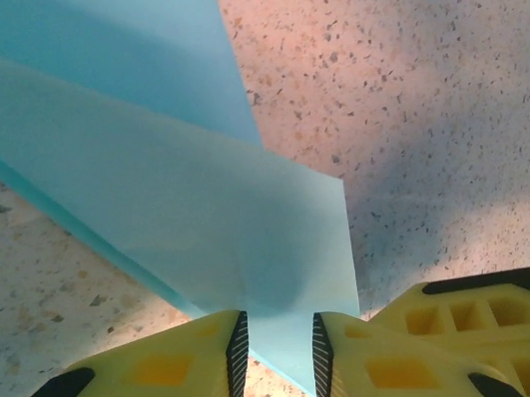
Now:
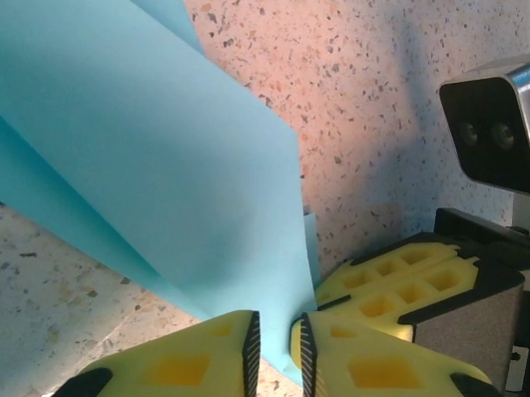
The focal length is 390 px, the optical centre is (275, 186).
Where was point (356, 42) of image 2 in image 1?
[357, 28]
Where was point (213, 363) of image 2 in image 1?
on the gripper
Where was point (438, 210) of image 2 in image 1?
moved
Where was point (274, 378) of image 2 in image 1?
[266, 392]
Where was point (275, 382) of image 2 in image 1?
[267, 396]
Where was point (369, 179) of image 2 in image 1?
[370, 177]
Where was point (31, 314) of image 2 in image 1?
out of view
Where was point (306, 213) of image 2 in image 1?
moved
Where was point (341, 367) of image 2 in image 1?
on the gripper
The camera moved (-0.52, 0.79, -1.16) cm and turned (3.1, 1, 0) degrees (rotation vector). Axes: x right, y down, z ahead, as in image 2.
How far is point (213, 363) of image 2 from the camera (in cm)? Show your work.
Same point in image 1: it moves with the camera, so can't triangulate
Estimated depth ~ 6.6 cm
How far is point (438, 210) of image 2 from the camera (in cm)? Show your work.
Same point in image 1: it moved, so can't triangulate
Estimated depth ~ 18.0 cm
